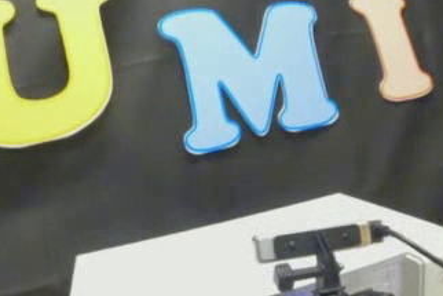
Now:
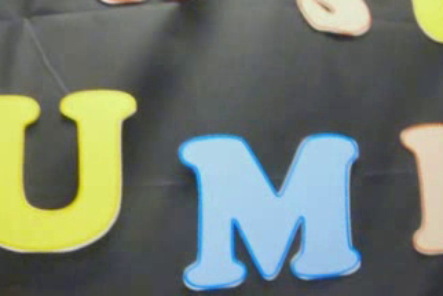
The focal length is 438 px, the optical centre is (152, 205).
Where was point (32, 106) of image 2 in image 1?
[6, 7]
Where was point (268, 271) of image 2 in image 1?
[260, 128]
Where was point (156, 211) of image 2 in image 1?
[144, 86]
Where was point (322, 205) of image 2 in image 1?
[296, 63]
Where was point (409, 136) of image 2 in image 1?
[357, 2]
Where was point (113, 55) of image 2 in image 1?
out of view
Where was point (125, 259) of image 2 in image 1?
[124, 137]
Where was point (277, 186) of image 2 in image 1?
[252, 49]
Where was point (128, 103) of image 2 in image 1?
out of view
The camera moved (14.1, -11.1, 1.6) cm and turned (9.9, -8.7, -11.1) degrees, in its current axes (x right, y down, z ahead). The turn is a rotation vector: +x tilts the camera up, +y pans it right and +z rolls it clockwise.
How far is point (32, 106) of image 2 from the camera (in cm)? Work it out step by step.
In image 1: (6, 7)
Lens distortion: too large to triangulate
Depth by eye ≈ 80.7 cm
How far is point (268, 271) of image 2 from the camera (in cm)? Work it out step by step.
In image 1: (260, 128)
Lens distortion: too large to triangulate
Depth by eye ≈ 80.5 cm
